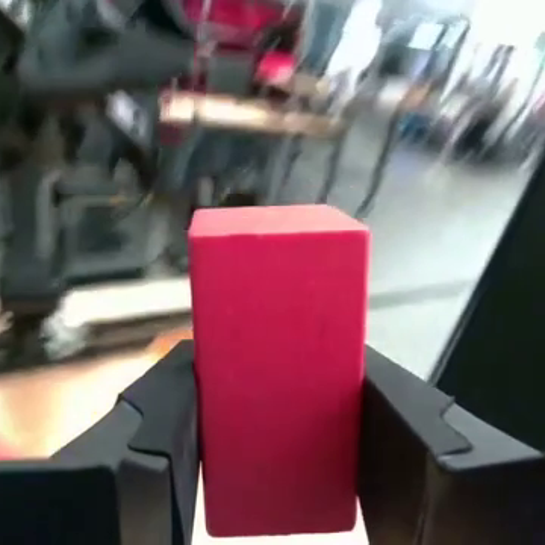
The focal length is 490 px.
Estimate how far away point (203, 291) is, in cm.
8.1
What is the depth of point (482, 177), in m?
5.148
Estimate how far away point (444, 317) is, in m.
2.862
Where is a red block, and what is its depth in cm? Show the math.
Position in the image: (280, 256)
Opposite edges: (197, 373), (362, 367)
Size in the image = √((362 − 197)² + (373 − 367)²) = 165 px
True size ≈ 2.9 cm
Distance from the camera = focal length × true size / size in the image = 490 × 2.9 / 165 = 8.6 cm
